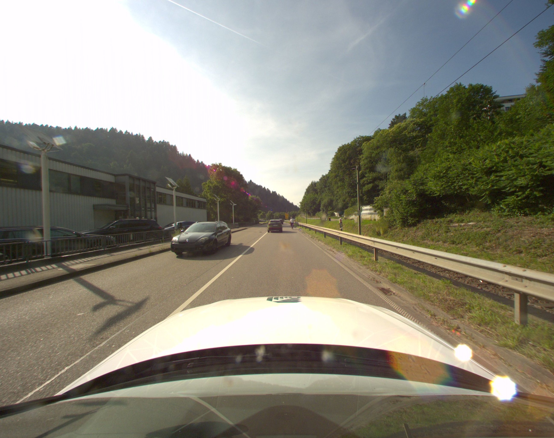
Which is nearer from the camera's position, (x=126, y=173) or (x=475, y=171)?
(x=475, y=171)

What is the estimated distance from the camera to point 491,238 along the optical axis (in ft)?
37.7

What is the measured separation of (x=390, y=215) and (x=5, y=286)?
24616 millimetres

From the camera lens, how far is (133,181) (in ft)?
69.3

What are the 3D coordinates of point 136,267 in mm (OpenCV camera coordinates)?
(-4729, 1603, 6805)

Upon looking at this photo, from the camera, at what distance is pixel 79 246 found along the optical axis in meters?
8.07

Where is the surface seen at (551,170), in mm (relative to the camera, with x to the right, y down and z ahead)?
(12023, -2062, 9207)

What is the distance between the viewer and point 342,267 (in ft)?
21.0

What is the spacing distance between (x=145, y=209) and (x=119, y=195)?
4916mm

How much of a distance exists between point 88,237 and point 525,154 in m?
21.7

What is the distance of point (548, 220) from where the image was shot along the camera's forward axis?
10339mm

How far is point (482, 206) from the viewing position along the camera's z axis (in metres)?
14.8

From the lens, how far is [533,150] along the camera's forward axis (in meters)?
10.5

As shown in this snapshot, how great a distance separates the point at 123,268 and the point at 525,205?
64.1 feet

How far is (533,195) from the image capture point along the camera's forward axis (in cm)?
1089

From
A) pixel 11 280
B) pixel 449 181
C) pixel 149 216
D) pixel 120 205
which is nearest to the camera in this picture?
pixel 11 280

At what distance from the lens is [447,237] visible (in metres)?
14.4

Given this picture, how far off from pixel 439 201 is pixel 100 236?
2479 cm

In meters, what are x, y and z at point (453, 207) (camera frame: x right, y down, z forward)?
(14.51, -0.88, 17.41)

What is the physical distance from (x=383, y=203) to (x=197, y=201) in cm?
3268

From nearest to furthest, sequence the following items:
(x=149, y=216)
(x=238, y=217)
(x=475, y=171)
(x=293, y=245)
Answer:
(x=293, y=245) < (x=475, y=171) < (x=149, y=216) < (x=238, y=217)

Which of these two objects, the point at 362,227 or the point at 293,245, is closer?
the point at 293,245

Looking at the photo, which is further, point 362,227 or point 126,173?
point 362,227
